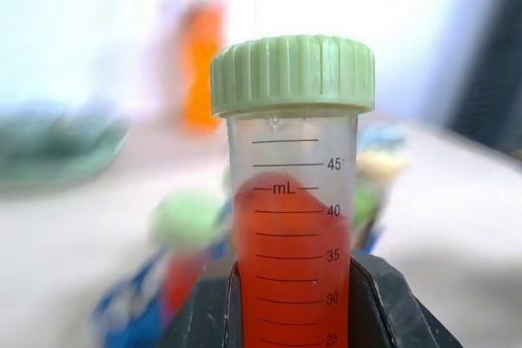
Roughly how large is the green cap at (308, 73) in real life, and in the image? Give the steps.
True span ≈ 3.3 cm
Edge pixels: (212, 77), (373, 72)
Apparent span = √((373 − 212)² + (77 − 72)²) = 161 px
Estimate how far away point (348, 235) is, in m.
0.09
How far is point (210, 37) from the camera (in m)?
0.53
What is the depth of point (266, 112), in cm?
7.5
